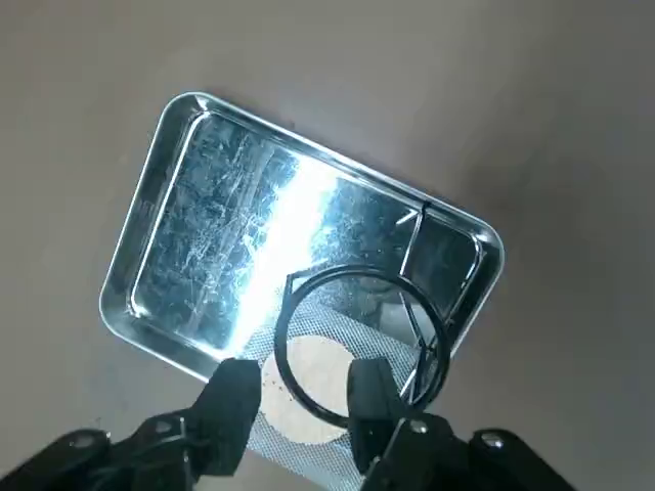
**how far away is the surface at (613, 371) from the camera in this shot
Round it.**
Approximately 28 centimeters.

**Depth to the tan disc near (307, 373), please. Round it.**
That's 30 centimeters.

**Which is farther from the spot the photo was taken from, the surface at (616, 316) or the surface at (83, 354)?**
That would be the surface at (83, 354).

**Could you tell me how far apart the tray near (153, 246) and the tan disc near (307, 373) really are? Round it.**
Around 16 centimeters, point to point.

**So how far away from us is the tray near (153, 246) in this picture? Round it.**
About 32 centimeters from the camera.

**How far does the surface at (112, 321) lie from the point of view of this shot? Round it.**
32 centimeters, roughly.

